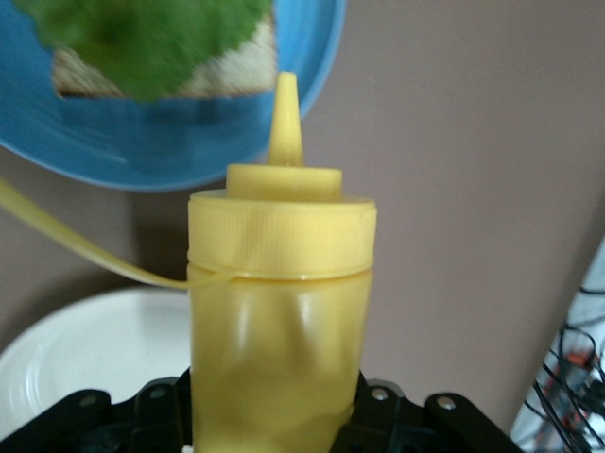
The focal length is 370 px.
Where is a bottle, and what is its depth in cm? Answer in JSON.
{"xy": [278, 329], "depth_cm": 9.5}
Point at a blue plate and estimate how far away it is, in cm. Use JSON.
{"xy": [164, 145], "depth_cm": 20.7}
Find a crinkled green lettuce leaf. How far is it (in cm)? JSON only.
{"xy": [146, 44], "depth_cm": 16.3}
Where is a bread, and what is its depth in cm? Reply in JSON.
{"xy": [244, 71], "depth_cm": 19.7}
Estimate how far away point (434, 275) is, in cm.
33.8
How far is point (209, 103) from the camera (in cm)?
20.9
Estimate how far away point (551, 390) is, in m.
0.491
